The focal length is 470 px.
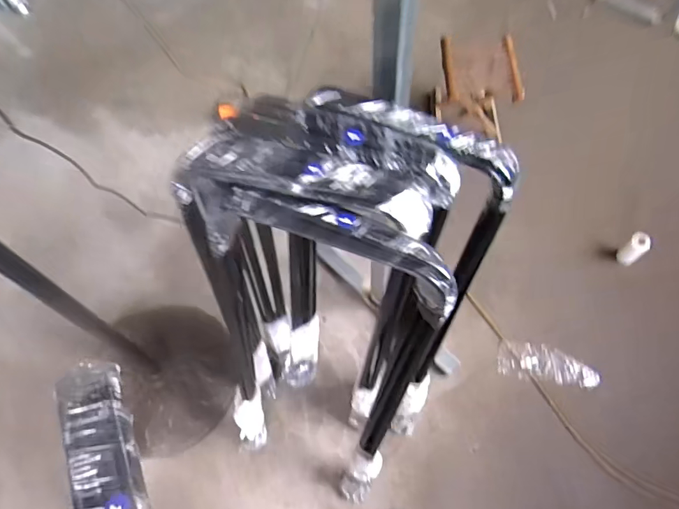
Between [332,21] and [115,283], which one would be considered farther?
[332,21]

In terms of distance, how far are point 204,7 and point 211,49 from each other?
0.263 meters

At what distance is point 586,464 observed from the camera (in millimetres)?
1266

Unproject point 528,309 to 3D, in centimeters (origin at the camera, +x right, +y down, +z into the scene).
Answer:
(57.7, 16.8, 142.6)

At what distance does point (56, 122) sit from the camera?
1795 mm

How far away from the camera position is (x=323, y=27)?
191.7 cm

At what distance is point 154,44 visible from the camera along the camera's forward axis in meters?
2.047

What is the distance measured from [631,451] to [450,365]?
51.6cm

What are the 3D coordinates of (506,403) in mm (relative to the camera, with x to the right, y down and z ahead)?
(475, 424, 1327)

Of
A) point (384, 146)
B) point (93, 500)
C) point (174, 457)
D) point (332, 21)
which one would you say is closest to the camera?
point (93, 500)

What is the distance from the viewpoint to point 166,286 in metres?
1.619

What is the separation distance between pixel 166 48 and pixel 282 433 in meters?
1.692

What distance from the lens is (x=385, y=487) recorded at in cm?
119.8

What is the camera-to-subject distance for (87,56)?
6.638 ft

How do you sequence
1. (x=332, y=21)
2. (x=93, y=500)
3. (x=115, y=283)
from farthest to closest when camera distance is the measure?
1. (x=332, y=21)
2. (x=115, y=283)
3. (x=93, y=500)

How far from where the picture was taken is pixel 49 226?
5.142ft

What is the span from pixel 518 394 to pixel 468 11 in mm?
1854

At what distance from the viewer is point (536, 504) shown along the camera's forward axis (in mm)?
1269

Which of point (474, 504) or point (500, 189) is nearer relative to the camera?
point (500, 189)

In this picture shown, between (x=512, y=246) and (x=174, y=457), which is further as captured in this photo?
(x=512, y=246)

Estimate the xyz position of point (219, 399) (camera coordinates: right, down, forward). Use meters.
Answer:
(-0.330, 0.398, 1.283)

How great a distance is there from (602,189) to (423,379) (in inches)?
47.41

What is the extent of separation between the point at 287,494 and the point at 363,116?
3.295ft
